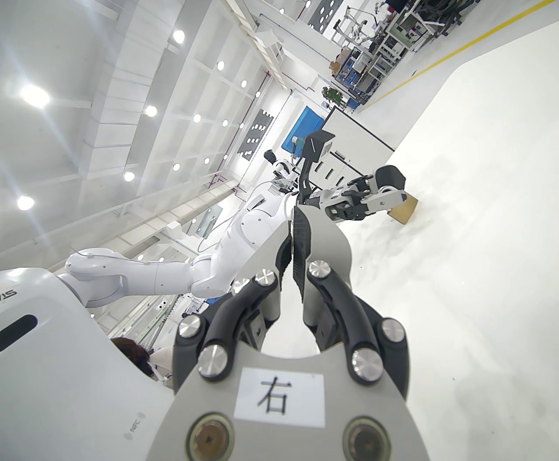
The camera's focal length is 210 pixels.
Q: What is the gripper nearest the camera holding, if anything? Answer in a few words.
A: Nothing, it's empty.
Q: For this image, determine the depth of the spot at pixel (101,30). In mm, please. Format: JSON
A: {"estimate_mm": 2667}
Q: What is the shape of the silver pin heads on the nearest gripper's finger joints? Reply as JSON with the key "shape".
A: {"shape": "round"}
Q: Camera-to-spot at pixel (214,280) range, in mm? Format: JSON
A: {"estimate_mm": 502}
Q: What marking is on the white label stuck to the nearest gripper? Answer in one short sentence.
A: The label has the black Chinese character 右 on it.
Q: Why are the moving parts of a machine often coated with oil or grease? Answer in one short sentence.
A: Oil or grease reduces friction and wear between parts that rub together.
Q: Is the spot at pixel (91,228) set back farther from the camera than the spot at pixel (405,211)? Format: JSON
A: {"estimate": true}
